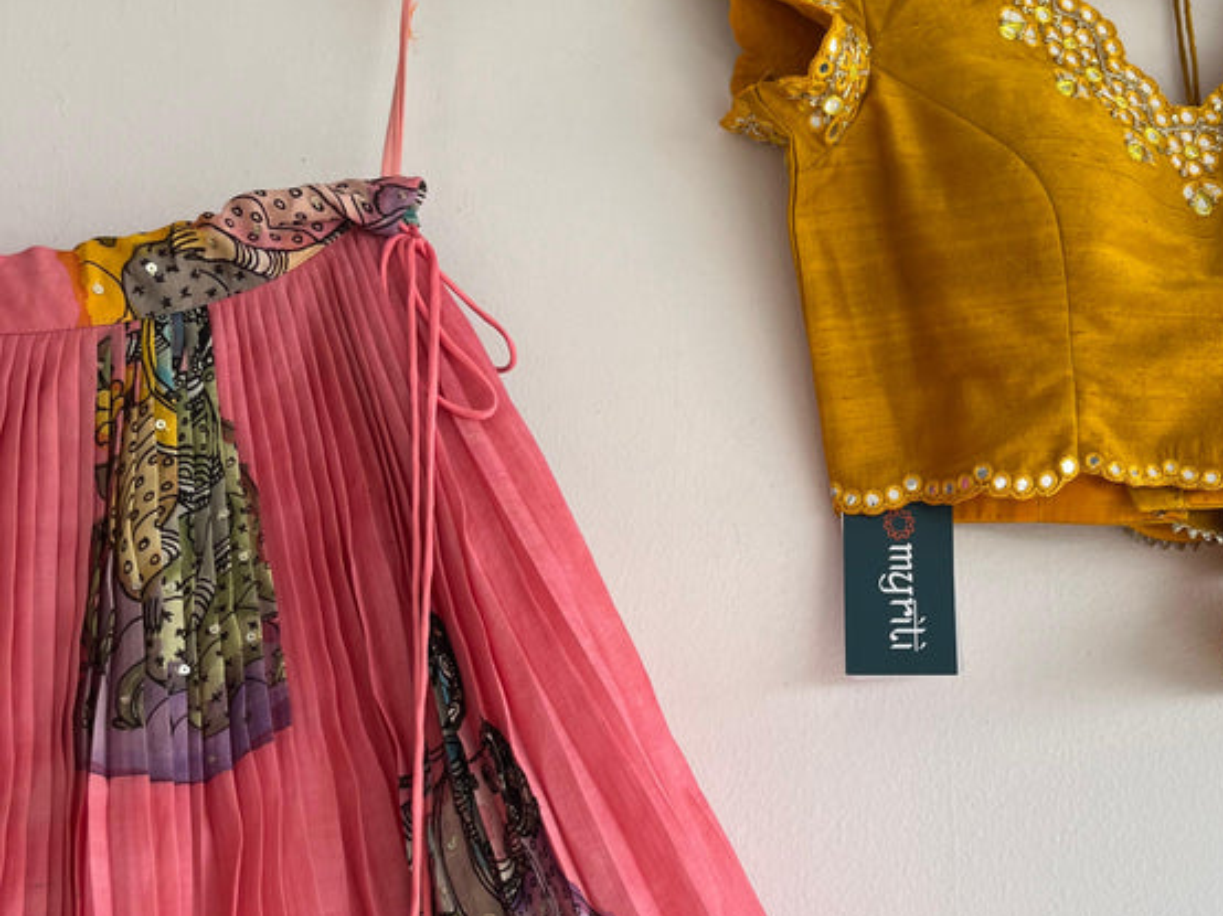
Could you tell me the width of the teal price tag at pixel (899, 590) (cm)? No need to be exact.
7 centimeters.
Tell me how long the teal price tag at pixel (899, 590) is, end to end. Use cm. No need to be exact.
10 centimeters.
